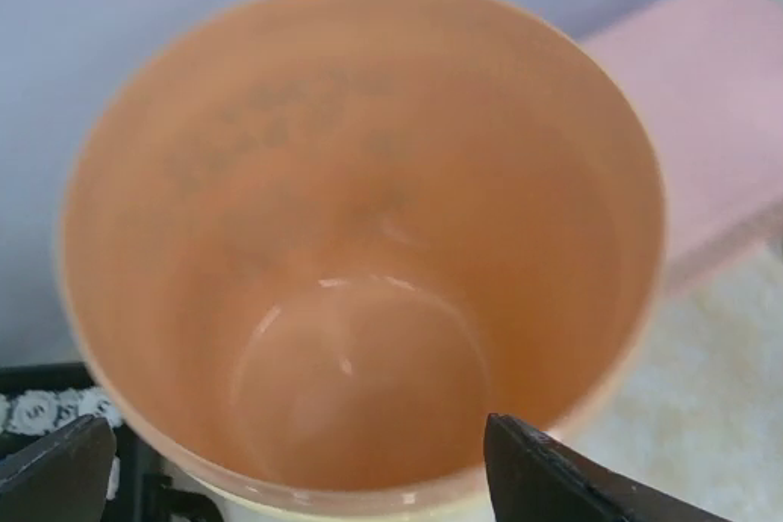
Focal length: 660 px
How far forward of the tool tip is the orange container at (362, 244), along the tool axis in centimeters? No need to be exact.
about 27 cm
What's the left-right separation from the fingertips to the orange container in centimeters? No need to be exact.
5 cm to the right
